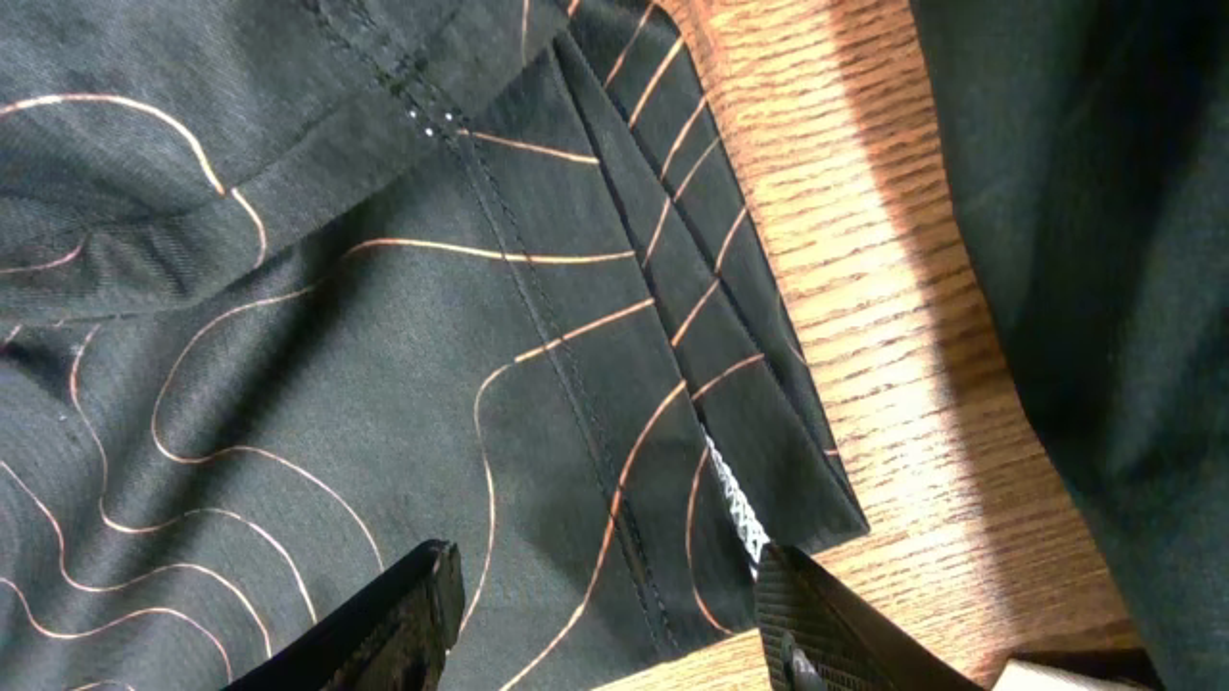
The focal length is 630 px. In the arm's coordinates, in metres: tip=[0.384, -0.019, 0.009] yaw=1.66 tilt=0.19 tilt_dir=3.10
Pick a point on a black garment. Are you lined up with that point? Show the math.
Black garment: pixel (365, 352)
Where the gripper would land: (605, 513)
Gap right in the picture ≈ -0.039 m
Gap up in the picture ≈ 0.031 m
Picture right, in the arm's axes = (cos(yaw), sin(yaw)) = (cos(1.66), sin(1.66)) = (-0.089, 0.996)
Picture up, in the arm's axes = (-sin(yaw), cos(yaw)) = (-0.996, -0.089)
Move = gap right · picture right + gap up · picture up = -0.039 · (-0.089, 0.996) + 0.031 · (-0.996, -0.089) = (-0.027, -0.042) m
New position = tip + move = (0.384, -0.019) + (-0.027, -0.042) = (0.357, -0.061) m
Distance to move = √((-0.027)² + (-0.042)²) = 0.050 m
Lined up (within 0.02 m)? 0.050 ≥ 0.02, so no
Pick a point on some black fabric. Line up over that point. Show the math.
Black fabric: pixel (1082, 83)
Where the gripper would land: (605, 513)
Gap right in the picture ≈ 0.062 m
Gap up in the picture ≈ 0.071 m
Picture right, in the arm's axes = (cos(yaw), sin(yaw)) = (cos(1.66), sin(1.66)) = (-0.089, 0.996)
Picture up, in the arm's axes = (-sin(yaw), cos(yaw)) = (-0.996, -0.089)
Move = gap right · picture right + gap up · picture up = 0.062 · (-0.089, 0.996) + 0.071 · (-0.996, -0.089) = (-0.076, 0.055) m
New position = tip + move = (0.384, -0.019) + (-0.076, 0.055) = (0.308, 0.036) m
Distance to move = √((-0.076)² + 0.055²) = 0.094 m
Already lined up (within 0.02 m)? 0.094 ≥ 0.02, so no
